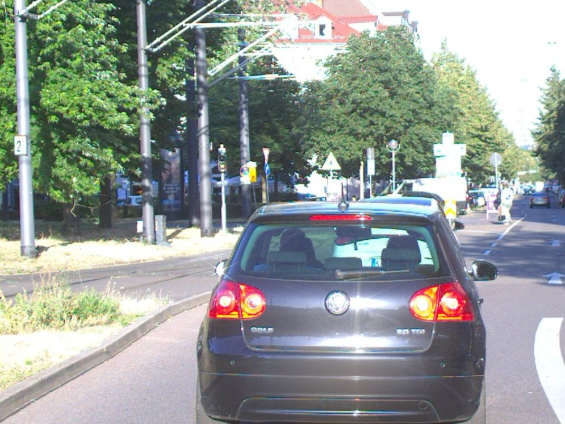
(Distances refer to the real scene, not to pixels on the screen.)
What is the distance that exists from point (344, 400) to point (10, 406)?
3.06m

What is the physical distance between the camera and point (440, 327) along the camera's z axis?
35.2ft

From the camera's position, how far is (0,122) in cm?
4379

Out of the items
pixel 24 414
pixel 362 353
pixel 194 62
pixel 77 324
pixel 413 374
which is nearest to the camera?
pixel 413 374

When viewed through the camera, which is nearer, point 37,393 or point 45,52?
point 37,393

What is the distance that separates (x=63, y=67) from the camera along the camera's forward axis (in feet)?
145

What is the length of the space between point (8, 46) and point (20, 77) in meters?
0.90

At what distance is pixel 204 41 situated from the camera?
55.5 meters

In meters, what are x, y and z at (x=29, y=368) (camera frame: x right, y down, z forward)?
(-2.02, 1.24, 15.60)

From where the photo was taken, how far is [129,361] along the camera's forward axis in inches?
666

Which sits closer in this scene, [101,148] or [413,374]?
[413,374]

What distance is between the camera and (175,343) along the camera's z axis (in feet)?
62.3

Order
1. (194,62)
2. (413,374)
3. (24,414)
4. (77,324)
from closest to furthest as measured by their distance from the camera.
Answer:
(413,374), (24,414), (77,324), (194,62)

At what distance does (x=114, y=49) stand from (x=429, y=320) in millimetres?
35082

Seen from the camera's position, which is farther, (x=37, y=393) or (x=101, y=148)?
(x=101, y=148)

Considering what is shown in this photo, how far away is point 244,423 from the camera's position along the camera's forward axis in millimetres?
10621

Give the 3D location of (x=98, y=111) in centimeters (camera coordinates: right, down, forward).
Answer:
(-406, -220, 4304)

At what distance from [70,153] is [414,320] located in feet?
116

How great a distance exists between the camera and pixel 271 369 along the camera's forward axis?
10.7 meters

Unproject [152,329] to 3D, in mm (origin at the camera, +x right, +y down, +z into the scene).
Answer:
(-1330, 1196, 19940)

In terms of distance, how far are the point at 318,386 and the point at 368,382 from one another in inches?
13.2

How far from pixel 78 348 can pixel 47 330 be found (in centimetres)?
269

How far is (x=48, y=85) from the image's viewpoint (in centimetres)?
4255
